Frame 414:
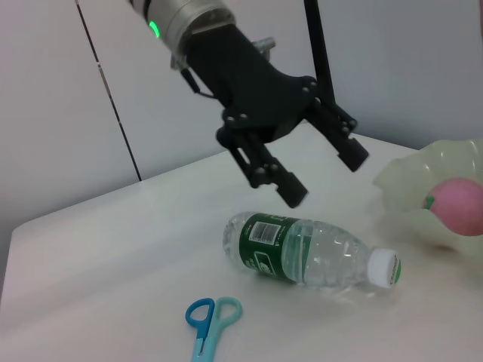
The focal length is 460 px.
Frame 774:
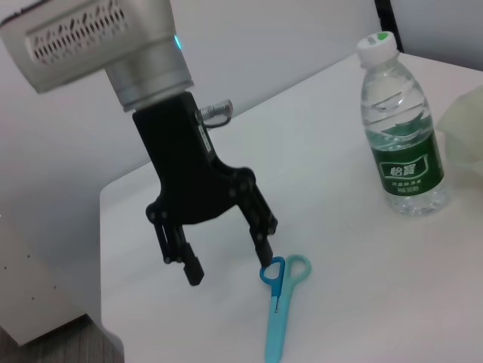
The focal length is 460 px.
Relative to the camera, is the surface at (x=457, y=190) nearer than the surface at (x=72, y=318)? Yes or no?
yes
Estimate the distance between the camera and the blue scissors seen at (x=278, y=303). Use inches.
about 16.8 in
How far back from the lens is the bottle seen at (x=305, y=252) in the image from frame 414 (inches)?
about 16.2 in
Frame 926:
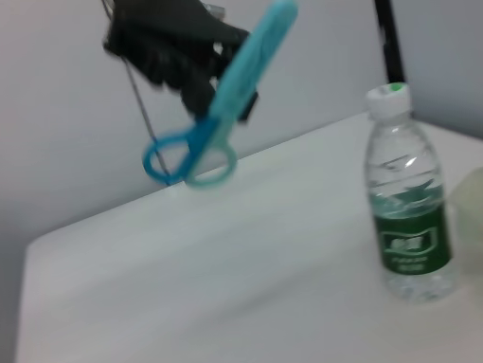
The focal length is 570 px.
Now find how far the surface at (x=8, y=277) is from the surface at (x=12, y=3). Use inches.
about 15.7 in
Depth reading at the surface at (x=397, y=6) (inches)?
about 34.4 in
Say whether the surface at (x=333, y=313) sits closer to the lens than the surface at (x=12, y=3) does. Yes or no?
yes
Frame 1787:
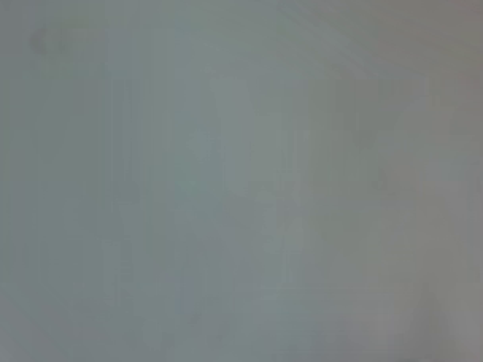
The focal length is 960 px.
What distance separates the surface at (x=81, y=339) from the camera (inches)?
about 8.0 in
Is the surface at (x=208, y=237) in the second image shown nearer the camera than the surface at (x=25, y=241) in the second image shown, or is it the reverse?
the surface at (x=208, y=237) in the second image shown
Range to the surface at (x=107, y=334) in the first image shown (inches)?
about 17.4 in
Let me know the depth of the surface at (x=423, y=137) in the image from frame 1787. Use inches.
about 7.6 in
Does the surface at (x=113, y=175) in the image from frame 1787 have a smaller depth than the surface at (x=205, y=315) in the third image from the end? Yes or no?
yes
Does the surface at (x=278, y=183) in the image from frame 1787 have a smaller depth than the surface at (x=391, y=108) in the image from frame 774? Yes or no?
yes
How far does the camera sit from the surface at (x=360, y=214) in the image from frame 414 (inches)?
about 21.4 in
